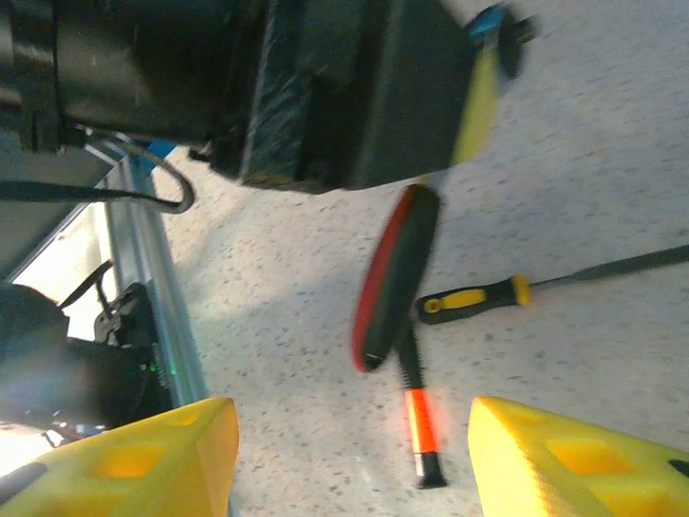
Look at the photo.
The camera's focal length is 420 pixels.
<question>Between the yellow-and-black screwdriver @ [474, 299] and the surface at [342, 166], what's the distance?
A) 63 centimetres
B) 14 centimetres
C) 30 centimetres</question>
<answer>B) 14 centimetres</answer>
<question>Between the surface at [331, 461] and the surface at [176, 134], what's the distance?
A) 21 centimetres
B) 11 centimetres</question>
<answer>A) 21 centimetres</answer>
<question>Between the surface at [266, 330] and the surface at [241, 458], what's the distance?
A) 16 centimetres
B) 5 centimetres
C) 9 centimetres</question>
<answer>C) 9 centimetres</answer>
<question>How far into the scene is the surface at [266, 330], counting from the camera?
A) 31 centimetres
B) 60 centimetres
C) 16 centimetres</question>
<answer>A) 31 centimetres</answer>
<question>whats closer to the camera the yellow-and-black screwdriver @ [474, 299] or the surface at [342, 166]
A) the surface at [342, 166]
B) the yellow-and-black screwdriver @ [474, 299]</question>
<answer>A) the surface at [342, 166]</answer>
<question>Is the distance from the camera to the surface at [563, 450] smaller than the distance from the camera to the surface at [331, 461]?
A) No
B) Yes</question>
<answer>B) Yes</answer>
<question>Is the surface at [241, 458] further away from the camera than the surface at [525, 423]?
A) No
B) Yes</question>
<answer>B) Yes</answer>
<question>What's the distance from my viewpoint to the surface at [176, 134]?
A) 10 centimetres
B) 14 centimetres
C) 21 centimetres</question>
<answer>A) 10 centimetres</answer>
